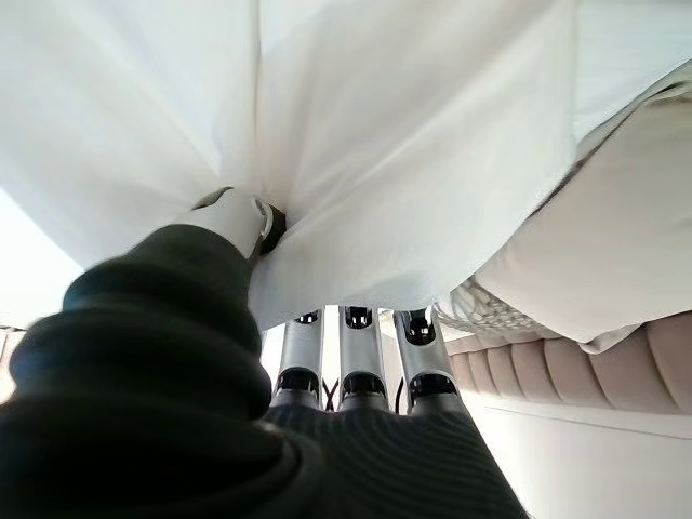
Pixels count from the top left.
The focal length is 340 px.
Looking at this photo, what's the depth of the spot at column 484, row 288?
1. 747 millimetres 2. 1511 millimetres
1.
